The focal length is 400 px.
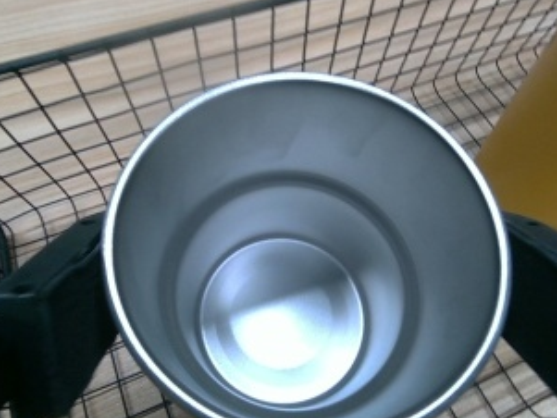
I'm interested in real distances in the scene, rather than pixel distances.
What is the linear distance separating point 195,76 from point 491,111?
15.1 centimetres

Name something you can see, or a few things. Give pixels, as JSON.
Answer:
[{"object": "steel cup", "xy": [306, 252]}]

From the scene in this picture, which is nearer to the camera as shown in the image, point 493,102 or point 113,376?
point 113,376

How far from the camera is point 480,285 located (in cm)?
7.6

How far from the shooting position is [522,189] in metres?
0.140

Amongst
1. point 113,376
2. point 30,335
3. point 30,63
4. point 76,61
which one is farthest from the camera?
point 76,61

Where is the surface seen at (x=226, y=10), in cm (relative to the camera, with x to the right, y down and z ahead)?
(-1.6, -6.0, 12.0)

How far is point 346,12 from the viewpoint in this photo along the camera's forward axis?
0.234 m

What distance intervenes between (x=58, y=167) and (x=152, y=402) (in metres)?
0.110

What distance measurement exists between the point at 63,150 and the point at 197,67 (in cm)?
7.8

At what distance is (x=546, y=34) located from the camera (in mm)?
226

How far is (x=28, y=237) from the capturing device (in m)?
0.161

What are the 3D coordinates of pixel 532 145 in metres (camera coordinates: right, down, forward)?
(0.080, -0.020, 0.129)

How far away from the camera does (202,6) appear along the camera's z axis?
229mm

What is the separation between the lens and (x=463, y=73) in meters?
0.216

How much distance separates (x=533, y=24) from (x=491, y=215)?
0.220 meters

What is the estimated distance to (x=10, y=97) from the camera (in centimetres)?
19.4

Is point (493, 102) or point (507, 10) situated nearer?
point (493, 102)
